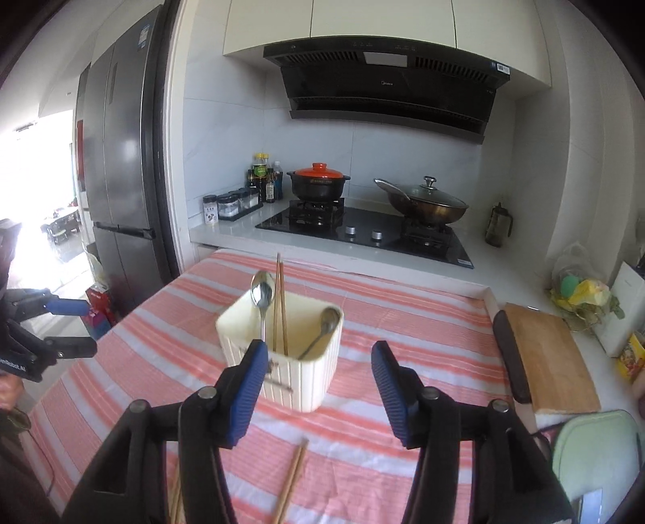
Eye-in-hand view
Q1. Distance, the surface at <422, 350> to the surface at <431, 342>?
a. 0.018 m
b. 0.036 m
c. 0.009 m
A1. b

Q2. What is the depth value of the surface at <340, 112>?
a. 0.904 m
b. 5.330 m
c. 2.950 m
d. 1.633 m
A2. a

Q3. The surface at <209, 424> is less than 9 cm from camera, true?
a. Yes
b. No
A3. a

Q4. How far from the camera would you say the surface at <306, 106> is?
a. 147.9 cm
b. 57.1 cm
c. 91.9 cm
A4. c

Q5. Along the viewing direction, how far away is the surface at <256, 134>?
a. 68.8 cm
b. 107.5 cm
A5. b

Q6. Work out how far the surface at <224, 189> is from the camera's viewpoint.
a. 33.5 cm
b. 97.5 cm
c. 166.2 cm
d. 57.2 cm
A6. b

